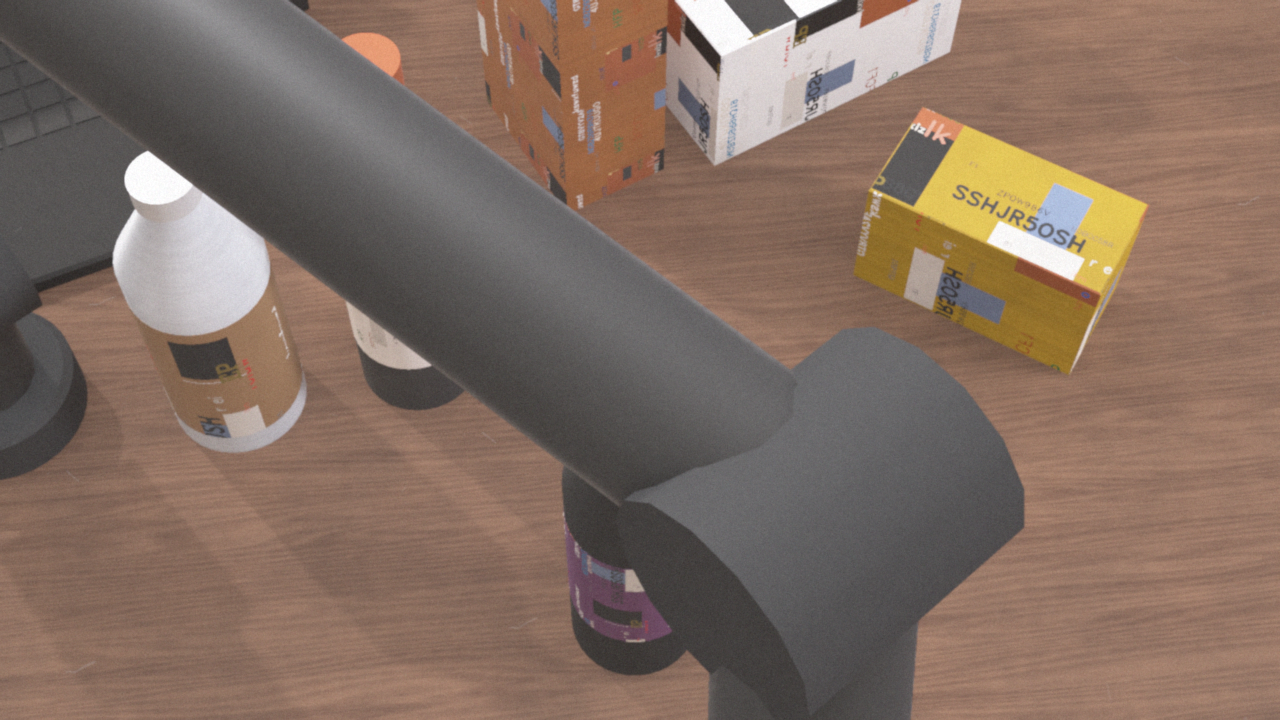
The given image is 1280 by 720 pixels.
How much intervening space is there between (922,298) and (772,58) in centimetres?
14.9

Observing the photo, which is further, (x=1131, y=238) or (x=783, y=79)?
(x=783, y=79)

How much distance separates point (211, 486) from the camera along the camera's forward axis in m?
0.884

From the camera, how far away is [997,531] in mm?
408

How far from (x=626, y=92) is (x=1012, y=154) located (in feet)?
0.650

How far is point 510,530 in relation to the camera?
872 millimetres

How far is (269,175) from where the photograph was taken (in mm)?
411

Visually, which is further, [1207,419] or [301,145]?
[1207,419]

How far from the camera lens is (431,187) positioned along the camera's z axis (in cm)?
40.7

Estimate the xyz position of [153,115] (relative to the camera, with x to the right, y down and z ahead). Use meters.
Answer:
(-0.114, -0.057, 0.417)

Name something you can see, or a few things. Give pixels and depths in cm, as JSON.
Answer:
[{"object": "box", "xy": [996, 239], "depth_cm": 87.2}]

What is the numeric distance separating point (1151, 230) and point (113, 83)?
68.1 centimetres

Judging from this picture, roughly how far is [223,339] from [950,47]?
0.462 m

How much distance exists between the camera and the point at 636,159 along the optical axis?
96.7 centimetres

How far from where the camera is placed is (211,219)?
77.8cm

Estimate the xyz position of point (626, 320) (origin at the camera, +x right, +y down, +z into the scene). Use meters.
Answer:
(-0.003, -0.009, 0.402)

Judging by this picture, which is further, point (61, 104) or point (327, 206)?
point (61, 104)

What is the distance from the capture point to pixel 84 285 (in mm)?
947
